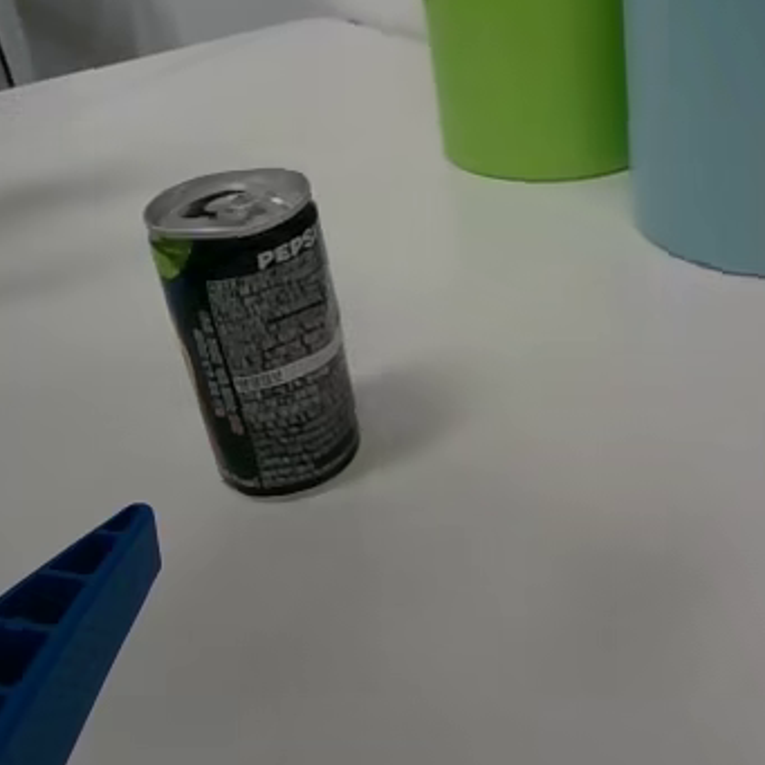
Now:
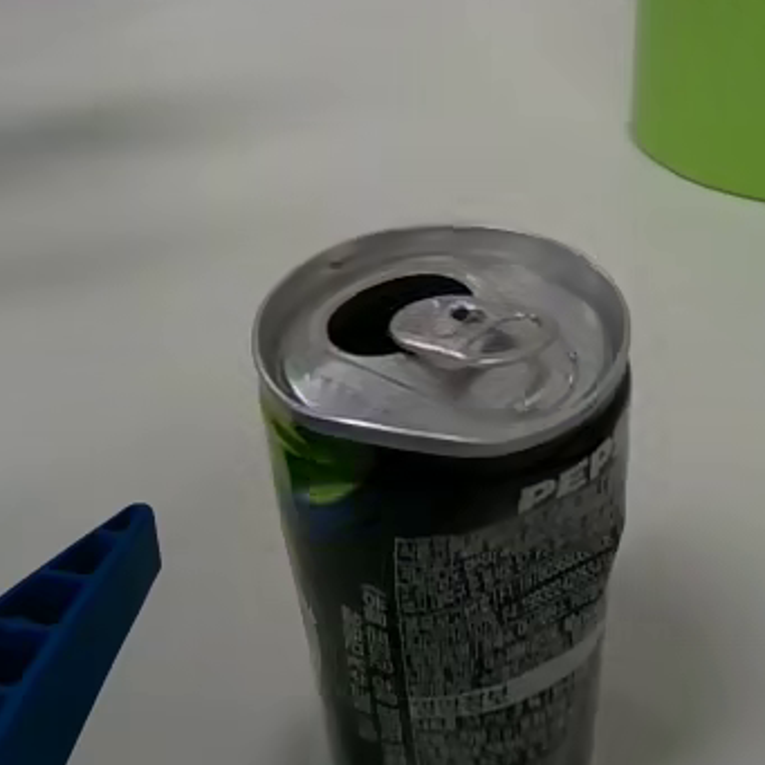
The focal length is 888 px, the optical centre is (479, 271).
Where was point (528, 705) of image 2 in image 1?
[295, 384]
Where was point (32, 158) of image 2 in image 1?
[5, 216]
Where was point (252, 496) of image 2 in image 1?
[173, 375]
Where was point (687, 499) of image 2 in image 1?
[437, 343]
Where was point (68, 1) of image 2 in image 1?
[14, 106]
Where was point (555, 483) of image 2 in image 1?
[273, 253]
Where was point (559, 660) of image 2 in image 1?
[306, 360]
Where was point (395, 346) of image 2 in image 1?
[206, 213]
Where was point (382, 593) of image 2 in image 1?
[208, 314]
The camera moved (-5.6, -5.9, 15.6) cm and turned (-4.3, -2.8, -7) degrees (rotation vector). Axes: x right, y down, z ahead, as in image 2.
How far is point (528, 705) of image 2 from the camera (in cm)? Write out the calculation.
In image 1: (295, 384)
Lens distortion: small
Corrected for the turn = (295, 384) rotated by (4.3, 2.8, 7) degrees = (333, 296)
Shift in y = 296 - 705 = -409 px
Pixels from centre = 296 - 271 = 25 px
Depth = (focal length * move down - pixels from centre * move ahead) / shift = (888 * (-5.9) - 25 * 15.6) / (-409) = (-5239.2 - 390) / (-409) = -5629.2 / (-409) = 13.8 cm
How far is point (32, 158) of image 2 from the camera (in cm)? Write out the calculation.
In image 1: (5, 216)
Lens distortion: small
Corrected for the turn = (5, 216) rotated by (4.3, 2.8, 7) degrees = (69, 97)
Shift in y = 97 - 158 = -61 px
Pixels from centre = 97 - 271 = -174 px
Depth = (focal length * move down - pixels from centre * move ahead) / shift = (888 * (-5.9) - (-174) * 15.6) / (-61) = (-5239.2 - (-2714.4)) / (-61) = -2524.8 / (-61) = 41.4 cm
